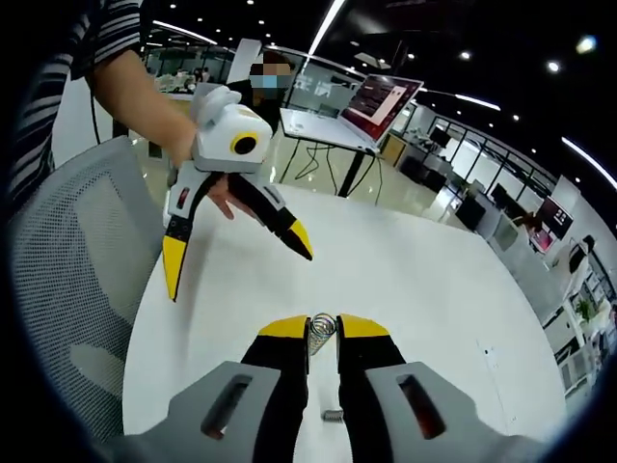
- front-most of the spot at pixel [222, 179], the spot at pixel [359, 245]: The spot at pixel [222, 179].
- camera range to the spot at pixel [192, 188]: 0.16 m.
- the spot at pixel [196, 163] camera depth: 0.17 m.
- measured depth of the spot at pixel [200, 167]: 0.17 m.
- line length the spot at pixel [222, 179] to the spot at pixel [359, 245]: 0.29 m.
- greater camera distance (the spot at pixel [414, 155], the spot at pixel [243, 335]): The spot at pixel [414, 155].
